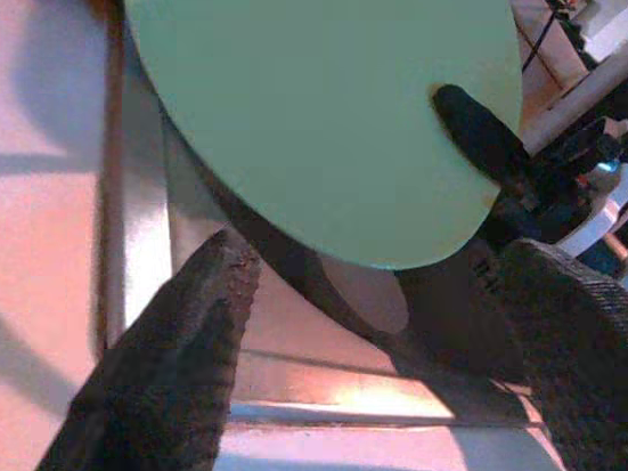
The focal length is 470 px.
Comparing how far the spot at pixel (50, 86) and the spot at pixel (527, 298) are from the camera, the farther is the spot at pixel (50, 86).
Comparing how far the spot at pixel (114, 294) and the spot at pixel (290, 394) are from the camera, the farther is the spot at pixel (290, 394).
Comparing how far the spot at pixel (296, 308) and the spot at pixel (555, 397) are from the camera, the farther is the spot at pixel (296, 308).
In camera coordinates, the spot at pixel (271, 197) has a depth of eighteen centimetres.
